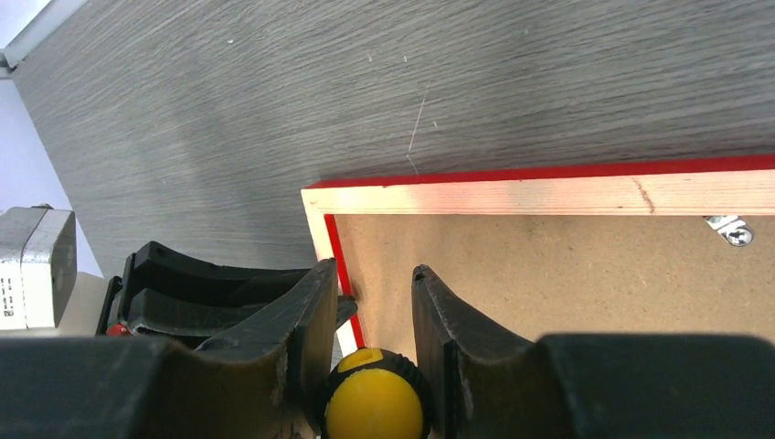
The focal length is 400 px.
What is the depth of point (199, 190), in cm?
33.8
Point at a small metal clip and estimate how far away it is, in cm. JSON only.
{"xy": [727, 224], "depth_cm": 13.8}
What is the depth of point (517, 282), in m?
0.192
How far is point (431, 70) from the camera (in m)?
0.188
